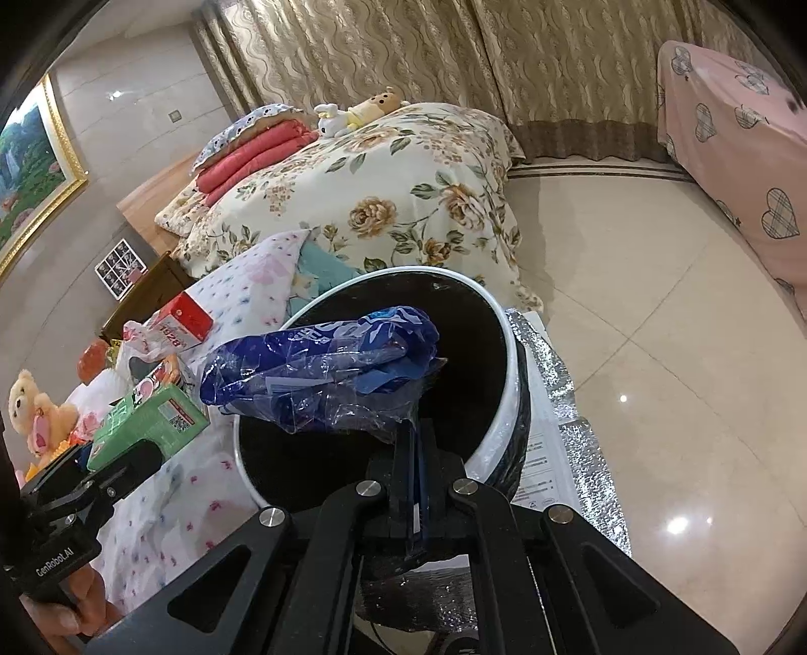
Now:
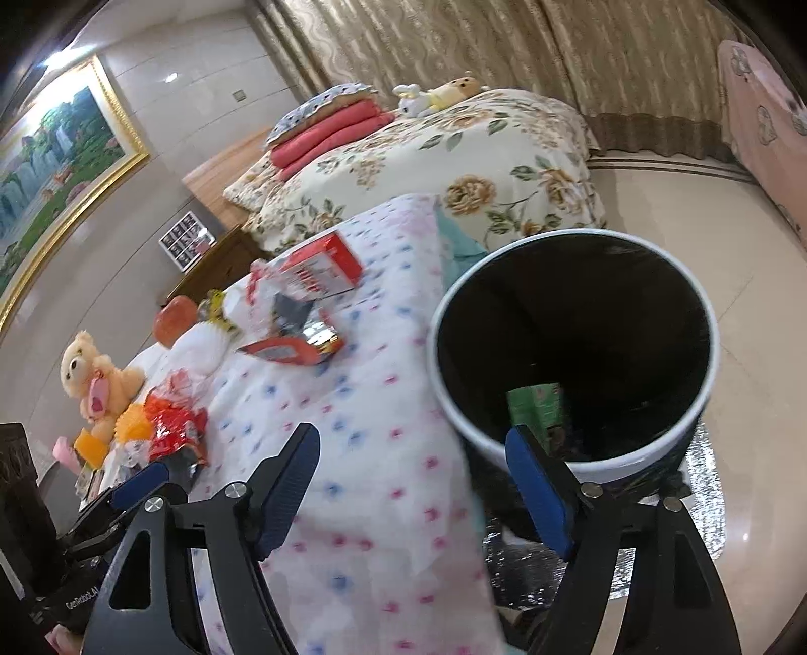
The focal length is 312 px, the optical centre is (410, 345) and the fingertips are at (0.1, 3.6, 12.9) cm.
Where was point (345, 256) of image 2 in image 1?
[193, 313]
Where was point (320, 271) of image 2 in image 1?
[175, 329]
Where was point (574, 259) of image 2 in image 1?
[399, 298]
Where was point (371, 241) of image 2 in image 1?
[227, 291]
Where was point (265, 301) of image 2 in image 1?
[128, 362]
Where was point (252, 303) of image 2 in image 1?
[125, 360]
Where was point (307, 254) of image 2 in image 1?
[164, 314]
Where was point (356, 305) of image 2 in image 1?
[197, 360]
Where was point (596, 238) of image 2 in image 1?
[417, 275]
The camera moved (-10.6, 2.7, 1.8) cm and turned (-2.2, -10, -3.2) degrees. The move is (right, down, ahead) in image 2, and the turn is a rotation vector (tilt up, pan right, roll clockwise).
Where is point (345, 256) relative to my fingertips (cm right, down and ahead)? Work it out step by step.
Same point in image 1: (193, 313)
Lens distortion: too large to triangulate
Estimated depth ≈ 26.1 cm
Right of the camera ≈ -5.7 cm
Down from the camera ≈ -7.9 cm
From the fingertips = (right, down, depth) - fingertips = (-5.7, -7.9, 26.1) - (0.1, 3.6, 12.9) = (-5.8, -11.5, 13.2) cm
If I closed now, would that point be between the fingertips? no
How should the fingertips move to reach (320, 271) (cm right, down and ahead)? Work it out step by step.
Same point in image 1: (175, 329)
Lens distortion: too large to triangulate
Estimated depth ≈ 26.1 cm
Right of the camera ≈ -7.9 cm
Down from the camera ≈ -6.5 cm
From the fingertips = (right, down, depth) - fingertips = (-7.9, -6.5, 26.1) - (0.1, 3.6, 12.9) = (-8.0, -10.1, 13.2) cm
If I closed now, would that point be between the fingertips? no
